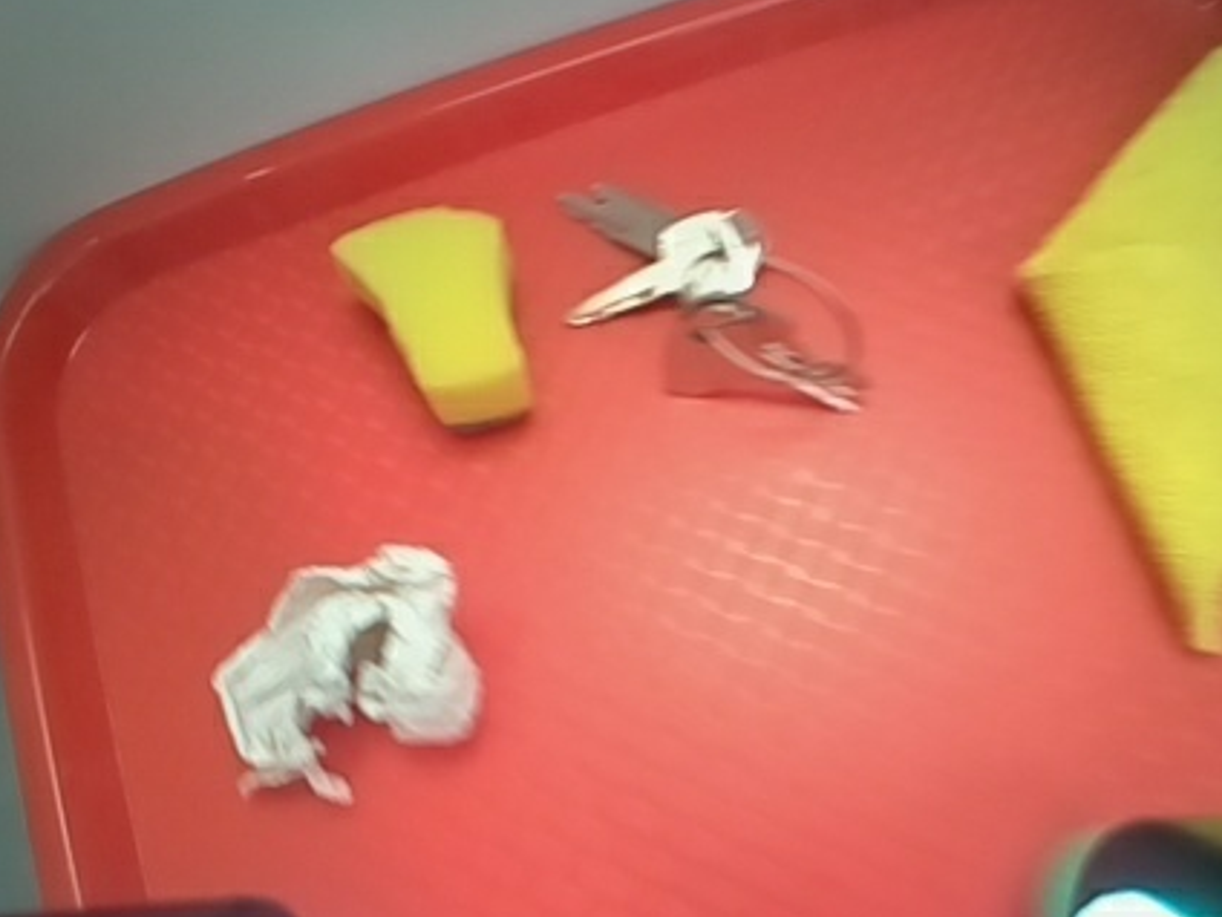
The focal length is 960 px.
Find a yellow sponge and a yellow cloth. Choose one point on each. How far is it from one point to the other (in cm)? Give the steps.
Yellow sponge: at (430, 269), depth: about 23.4 cm
Yellow cloth: at (1217, 376), depth: about 22.9 cm
Difference in the image plane: about 19.6 cm
Depth difference = 23.4 - 22.9 = 0.5 cm
Straight-line distance = sqrt(difference in the image plane^2 + depth difference^2) = sqrt(19.6^2 + 0.5^2) = 19.6 cm
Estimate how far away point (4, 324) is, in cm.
24.7
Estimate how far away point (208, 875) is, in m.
0.23
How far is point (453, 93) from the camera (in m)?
0.26
